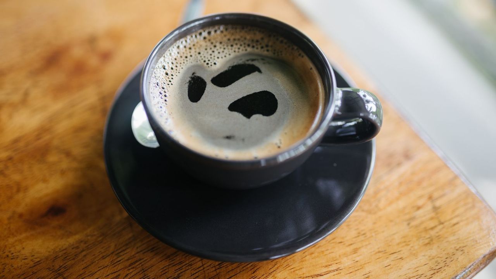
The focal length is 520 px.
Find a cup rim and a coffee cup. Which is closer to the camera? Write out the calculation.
Cup rim: pixel (258, 161), depth ≈ 22.5 cm
Coffee cup: pixel (246, 100), depth ≈ 25.9 cm
Depths: 22.5 < 25.9
Answer: cup rim
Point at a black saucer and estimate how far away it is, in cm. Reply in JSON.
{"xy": [232, 210], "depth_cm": 25.3}
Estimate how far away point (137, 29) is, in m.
0.34
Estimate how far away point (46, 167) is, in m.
0.28
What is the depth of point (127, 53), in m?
0.33
